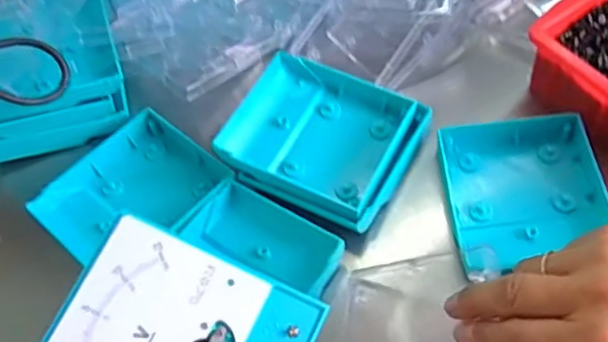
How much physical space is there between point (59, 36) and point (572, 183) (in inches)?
15.83

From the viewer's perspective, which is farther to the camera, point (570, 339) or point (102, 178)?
point (102, 178)

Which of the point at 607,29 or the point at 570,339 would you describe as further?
the point at 607,29

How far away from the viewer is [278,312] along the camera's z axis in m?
0.289

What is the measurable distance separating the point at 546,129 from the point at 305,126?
0.581ft

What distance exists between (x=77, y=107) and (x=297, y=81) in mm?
171

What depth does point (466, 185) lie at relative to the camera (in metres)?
0.411

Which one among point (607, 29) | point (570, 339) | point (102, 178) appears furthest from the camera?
point (102, 178)

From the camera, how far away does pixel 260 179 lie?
1.354ft

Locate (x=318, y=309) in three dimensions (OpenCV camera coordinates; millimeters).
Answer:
(8, 69, 291)

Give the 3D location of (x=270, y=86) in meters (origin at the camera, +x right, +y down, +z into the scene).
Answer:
(-0.024, -0.063, 0.453)

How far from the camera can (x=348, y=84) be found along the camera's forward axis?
451mm

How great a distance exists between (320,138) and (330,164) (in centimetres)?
2.5

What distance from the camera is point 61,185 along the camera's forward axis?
0.455 meters

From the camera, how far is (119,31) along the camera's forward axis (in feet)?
1.610

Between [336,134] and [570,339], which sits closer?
[570,339]

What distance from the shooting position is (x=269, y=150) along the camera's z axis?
427 millimetres

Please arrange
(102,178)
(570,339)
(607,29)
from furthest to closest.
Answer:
(102,178), (607,29), (570,339)

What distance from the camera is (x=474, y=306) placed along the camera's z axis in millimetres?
285

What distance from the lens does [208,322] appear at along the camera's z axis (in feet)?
0.927

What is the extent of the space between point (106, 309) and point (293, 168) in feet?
0.580

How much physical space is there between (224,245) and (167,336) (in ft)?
0.449

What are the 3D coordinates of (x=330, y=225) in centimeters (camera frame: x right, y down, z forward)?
(1.9, 3.8, 39.9)
